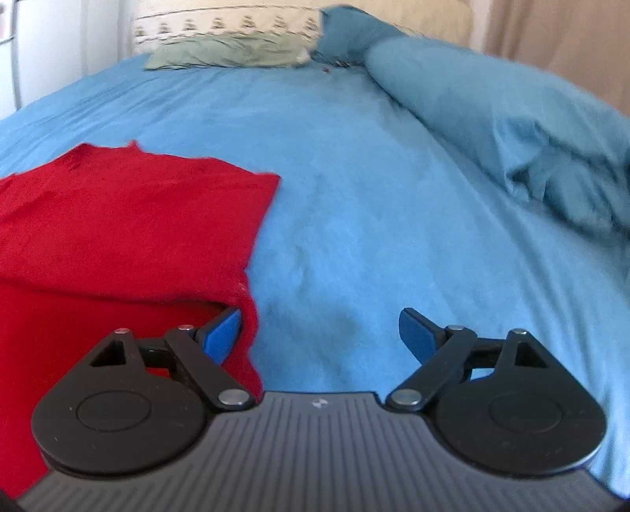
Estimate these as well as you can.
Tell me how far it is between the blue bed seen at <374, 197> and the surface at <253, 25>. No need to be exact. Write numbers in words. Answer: One hundred sixteen centimetres
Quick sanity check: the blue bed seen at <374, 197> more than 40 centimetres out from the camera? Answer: No
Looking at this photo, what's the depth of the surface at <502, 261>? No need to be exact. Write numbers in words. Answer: Twenty-one centimetres
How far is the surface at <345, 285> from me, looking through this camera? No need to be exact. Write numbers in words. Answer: Eighteen centimetres
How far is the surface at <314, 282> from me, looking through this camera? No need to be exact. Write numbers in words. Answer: Eighteen centimetres
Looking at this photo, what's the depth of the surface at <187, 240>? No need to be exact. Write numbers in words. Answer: Seventeen centimetres
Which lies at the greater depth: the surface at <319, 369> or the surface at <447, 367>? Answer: The surface at <319, 369>
